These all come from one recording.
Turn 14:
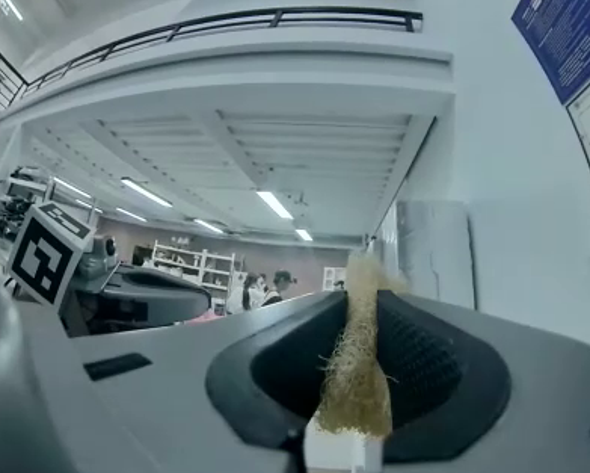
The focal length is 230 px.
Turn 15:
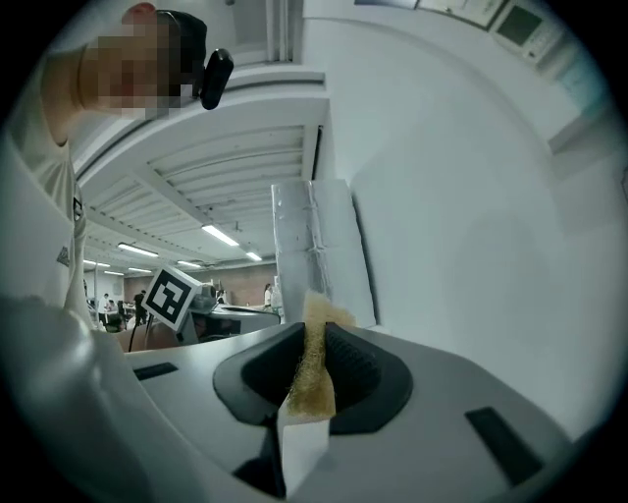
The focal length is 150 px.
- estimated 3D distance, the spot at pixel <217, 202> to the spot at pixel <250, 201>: 0.53 m
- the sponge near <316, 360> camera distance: 0.09 m
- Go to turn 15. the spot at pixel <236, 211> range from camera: 2.39 m
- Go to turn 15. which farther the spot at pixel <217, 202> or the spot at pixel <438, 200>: The spot at pixel <217, 202>
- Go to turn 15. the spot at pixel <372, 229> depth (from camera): 0.55 m
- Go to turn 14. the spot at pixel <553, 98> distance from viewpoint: 0.28 m
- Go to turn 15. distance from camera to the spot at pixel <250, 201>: 2.21 m
